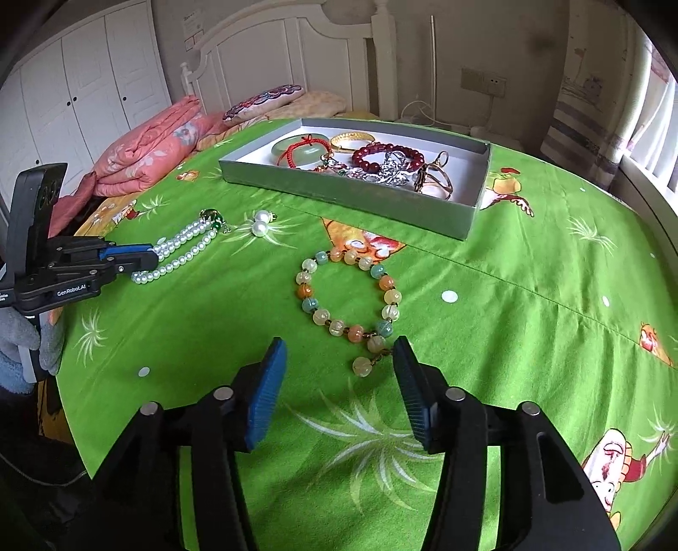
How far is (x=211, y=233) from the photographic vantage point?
8.62 inches

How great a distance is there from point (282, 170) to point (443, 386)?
226mm

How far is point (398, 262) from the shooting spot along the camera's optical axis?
6.93 inches

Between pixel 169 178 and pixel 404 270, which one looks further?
pixel 169 178

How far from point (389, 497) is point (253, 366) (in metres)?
0.08

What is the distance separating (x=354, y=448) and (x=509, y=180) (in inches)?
12.14

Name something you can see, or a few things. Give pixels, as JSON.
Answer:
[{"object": "pearl necklace", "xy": [187, 246]}, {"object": "pastel bead bracelet", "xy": [348, 295]}]

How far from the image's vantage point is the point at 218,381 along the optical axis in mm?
130

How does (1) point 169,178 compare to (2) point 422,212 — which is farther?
(1) point 169,178

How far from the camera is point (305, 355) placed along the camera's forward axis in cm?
13.8

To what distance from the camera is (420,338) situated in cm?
13.7

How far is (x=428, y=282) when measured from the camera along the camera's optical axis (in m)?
0.16

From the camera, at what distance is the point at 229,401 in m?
0.07

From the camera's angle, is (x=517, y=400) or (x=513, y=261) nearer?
(x=517, y=400)

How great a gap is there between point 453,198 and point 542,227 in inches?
3.71

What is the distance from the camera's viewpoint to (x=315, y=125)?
0.36 meters

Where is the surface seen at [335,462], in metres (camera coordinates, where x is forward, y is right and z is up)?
(0.099, -0.003, -0.083)

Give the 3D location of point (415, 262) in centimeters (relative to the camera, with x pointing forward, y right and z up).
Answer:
(17.5, 5.2, 1.3)
